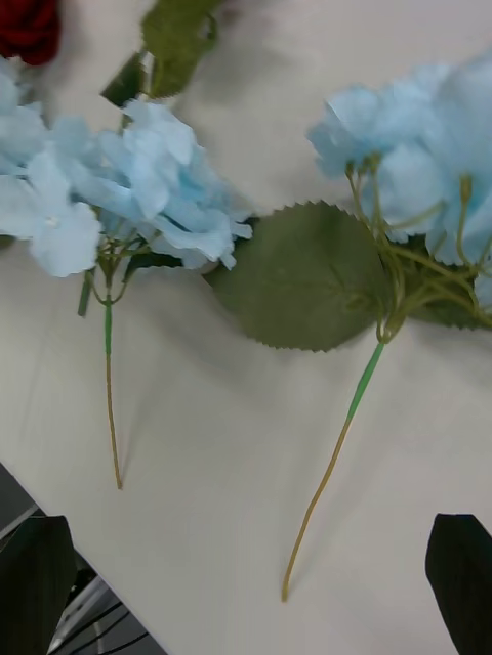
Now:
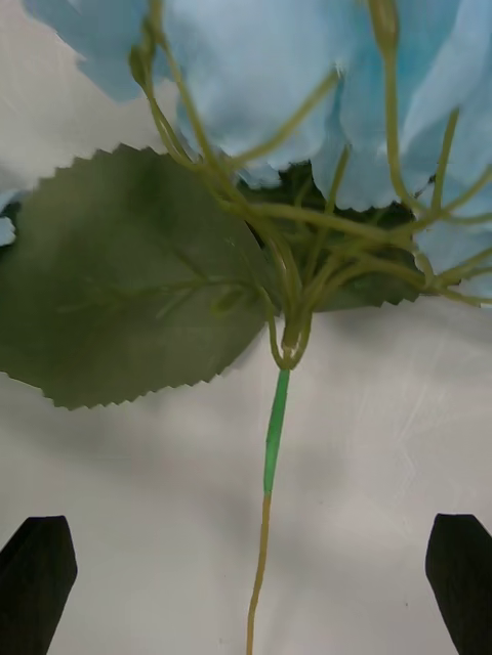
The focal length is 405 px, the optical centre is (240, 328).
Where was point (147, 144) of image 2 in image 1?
[334, 203]
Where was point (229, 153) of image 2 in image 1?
[387, 223]
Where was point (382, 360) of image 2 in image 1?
[443, 364]
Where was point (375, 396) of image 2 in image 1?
[432, 387]
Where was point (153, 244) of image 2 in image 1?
[320, 258]
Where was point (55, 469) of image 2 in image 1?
[203, 386]
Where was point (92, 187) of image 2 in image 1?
[299, 220]
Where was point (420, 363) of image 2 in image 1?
[468, 372]
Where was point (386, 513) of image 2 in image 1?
[420, 471]
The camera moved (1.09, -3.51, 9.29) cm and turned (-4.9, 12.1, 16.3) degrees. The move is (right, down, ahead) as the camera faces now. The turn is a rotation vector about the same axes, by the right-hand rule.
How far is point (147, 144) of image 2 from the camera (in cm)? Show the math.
In image 1: (334, 203)
Lens distortion: small
Without the rotation = (334, 203) rotated by (4.9, -12.1, -16.3) degrees = (205, 157)
Parallax in x = 205 - 147 = 58 px
Pixels from centre = 205 - 240 = -35 px
Depth = (focal length · move right - pixels from centre · move ahead) / parallax = (405 · 1.09 - (-35) · 9.29) / 58 = (441.45 - (-325.15)) / 58 = 766.6 / 58 = 13.2 cm
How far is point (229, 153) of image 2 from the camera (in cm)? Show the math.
In image 1: (387, 223)
Lens distortion: small
Without the rotation = (387, 223) rotated by (4.9, -12.1, -16.3) degrees = (261, 166)
Parallax in x = 261 - 229 = 32 px
Pixels from centre = 261 - 240 = 21 px
Depth = (focal length · move right - pixels from centre · move ahead) / parallax = (405 · 1.09 - 21 · 9.29) / 32 = (441.45 - 195.09) / 32 = 246.36 / 32 = 7.7 cm
